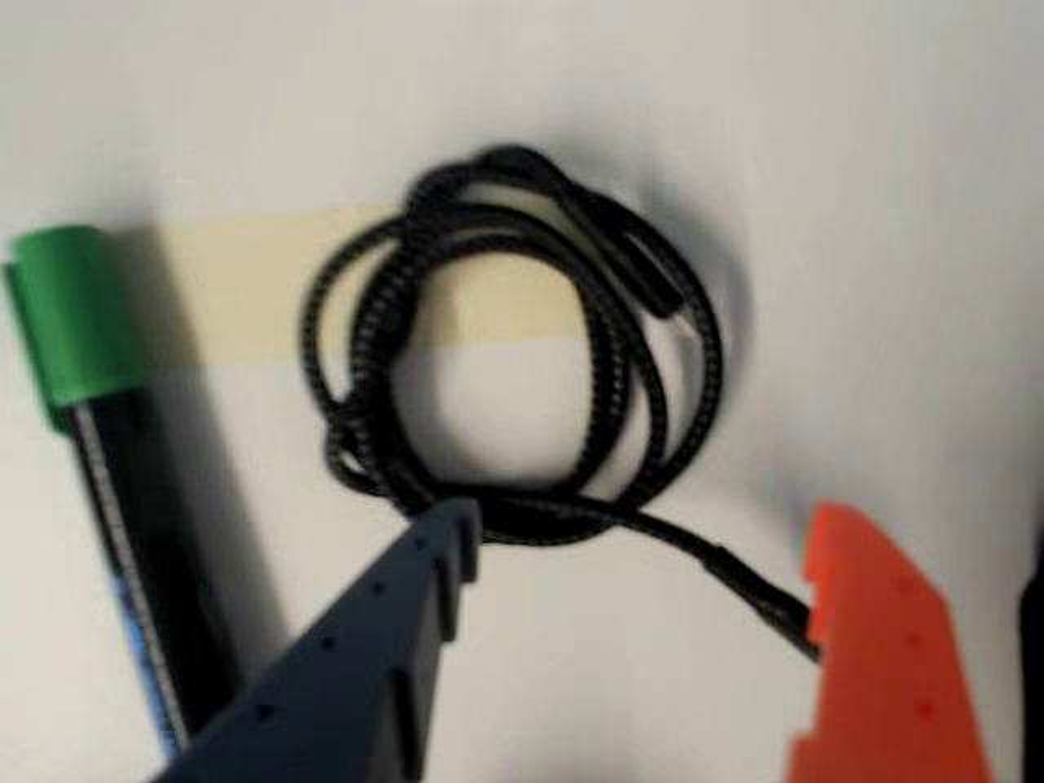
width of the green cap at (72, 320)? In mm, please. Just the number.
19
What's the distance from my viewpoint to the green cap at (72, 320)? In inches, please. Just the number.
10.0
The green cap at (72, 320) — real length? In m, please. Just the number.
0.032
